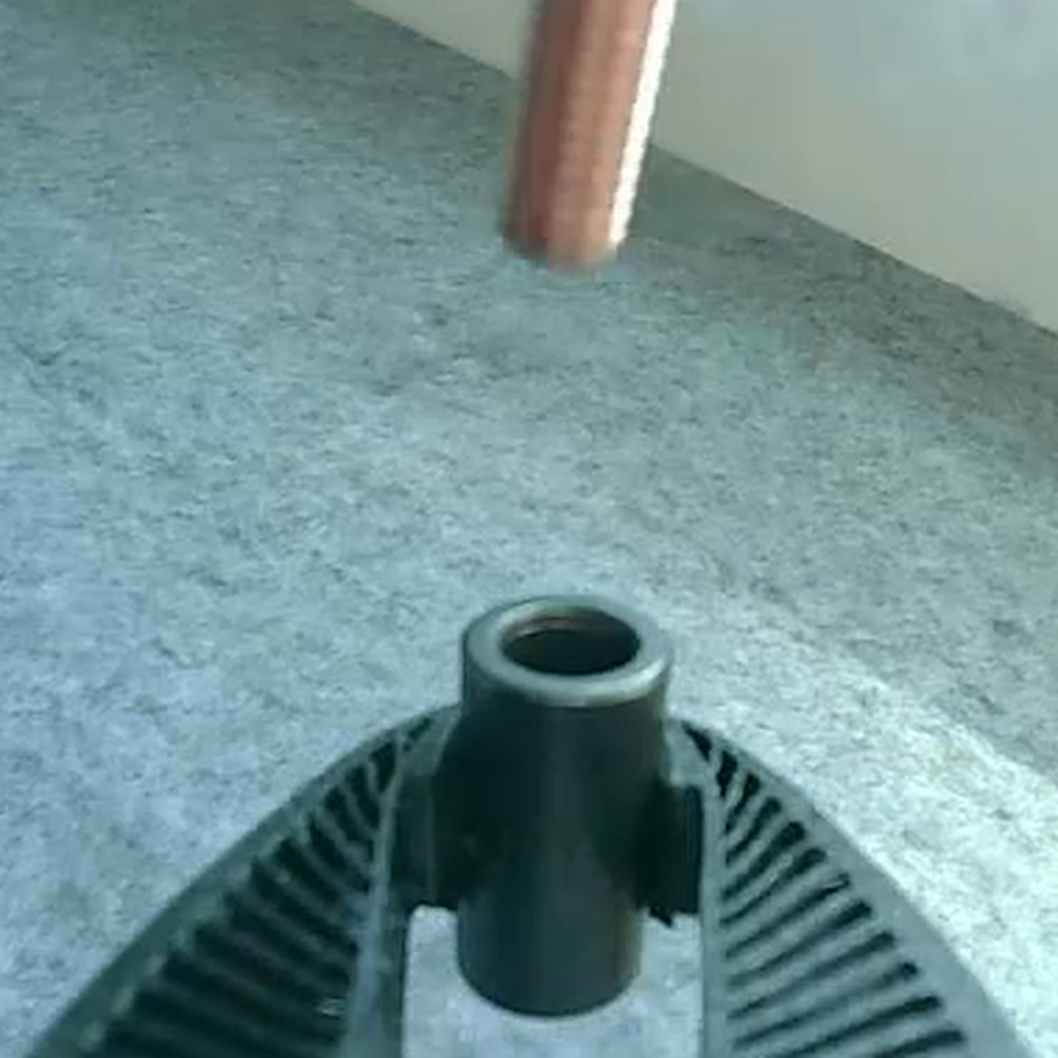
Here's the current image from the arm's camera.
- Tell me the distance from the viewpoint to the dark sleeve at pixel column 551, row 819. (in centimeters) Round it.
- 11 cm
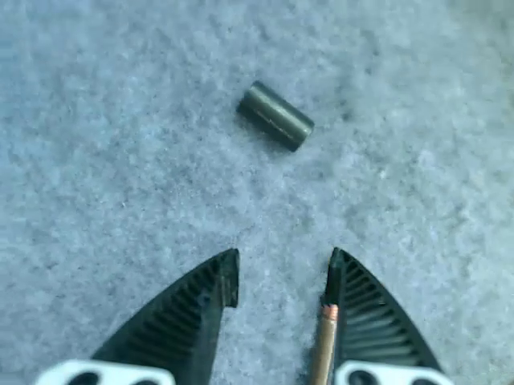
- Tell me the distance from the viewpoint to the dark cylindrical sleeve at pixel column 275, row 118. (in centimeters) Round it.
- 17 cm
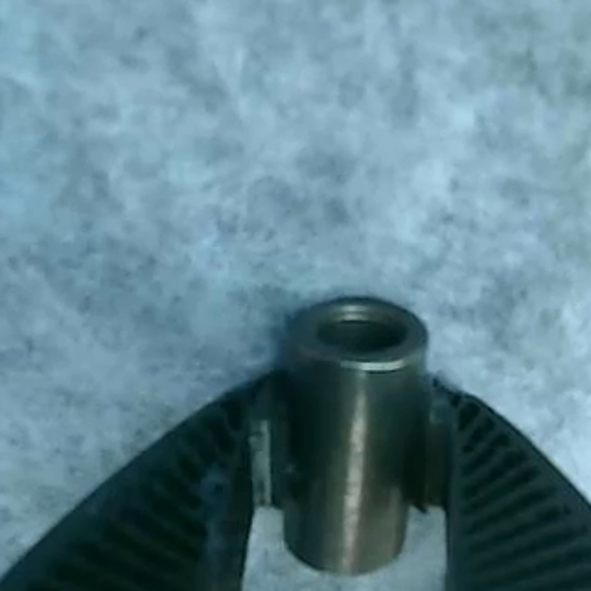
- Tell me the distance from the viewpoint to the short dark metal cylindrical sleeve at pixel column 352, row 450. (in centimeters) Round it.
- 10 cm
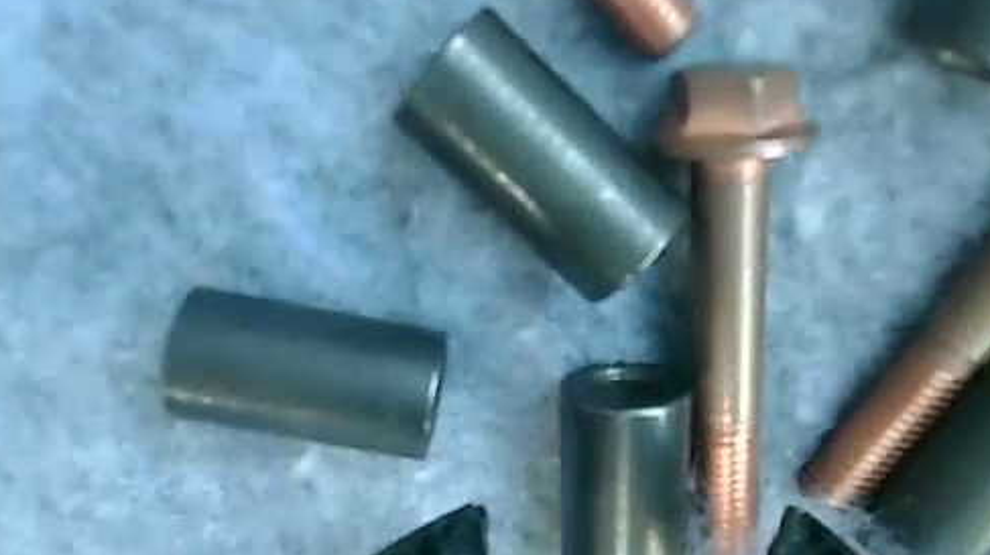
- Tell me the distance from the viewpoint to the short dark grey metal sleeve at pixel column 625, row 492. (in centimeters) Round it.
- 12 cm
